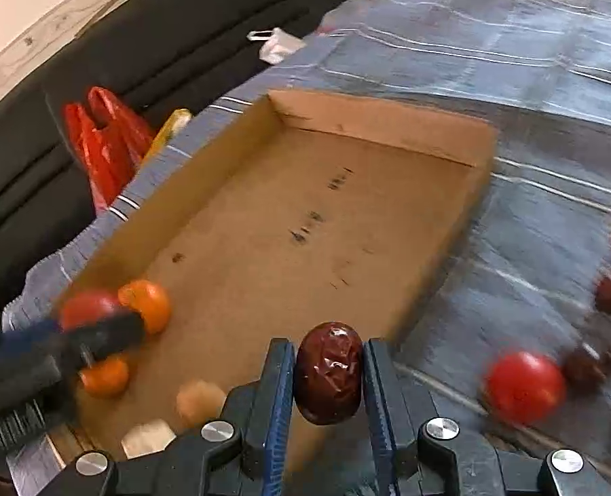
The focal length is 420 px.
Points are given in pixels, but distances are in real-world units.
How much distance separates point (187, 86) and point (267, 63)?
23.1 centimetres

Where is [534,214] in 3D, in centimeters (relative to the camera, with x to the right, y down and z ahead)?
(13.4, -2.0, 21.9)

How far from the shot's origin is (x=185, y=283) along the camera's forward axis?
0.277 meters

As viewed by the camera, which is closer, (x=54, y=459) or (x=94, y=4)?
(x=54, y=459)

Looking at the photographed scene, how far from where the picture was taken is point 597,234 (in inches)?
7.61

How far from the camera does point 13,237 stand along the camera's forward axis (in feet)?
3.429

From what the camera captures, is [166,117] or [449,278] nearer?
[449,278]

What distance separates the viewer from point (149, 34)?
39.41 inches

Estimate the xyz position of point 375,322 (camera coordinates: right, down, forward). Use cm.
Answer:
(3.6, 3.9, 21.1)

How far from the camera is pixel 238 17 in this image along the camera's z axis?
3.427 feet

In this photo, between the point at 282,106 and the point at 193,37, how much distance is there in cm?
87.6

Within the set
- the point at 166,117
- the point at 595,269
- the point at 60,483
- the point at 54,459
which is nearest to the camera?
the point at 60,483

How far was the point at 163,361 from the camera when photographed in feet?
0.789

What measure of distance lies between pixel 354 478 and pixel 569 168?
0.223 meters

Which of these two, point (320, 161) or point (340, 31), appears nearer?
point (320, 161)

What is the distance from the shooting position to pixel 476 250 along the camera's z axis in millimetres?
219

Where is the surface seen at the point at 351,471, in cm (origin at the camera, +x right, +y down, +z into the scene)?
(2.0, 10.1, 16.8)

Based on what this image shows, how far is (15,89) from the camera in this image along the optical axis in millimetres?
1007

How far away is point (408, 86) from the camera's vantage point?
345mm

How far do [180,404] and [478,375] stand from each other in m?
0.146

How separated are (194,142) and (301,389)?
12.86 inches

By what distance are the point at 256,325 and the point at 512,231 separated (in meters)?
0.156

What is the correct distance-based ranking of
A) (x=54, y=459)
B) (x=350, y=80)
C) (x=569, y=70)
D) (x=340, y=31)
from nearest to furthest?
(x=54, y=459)
(x=569, y=70)
(x=350, y=80)
(x=340, y=31)
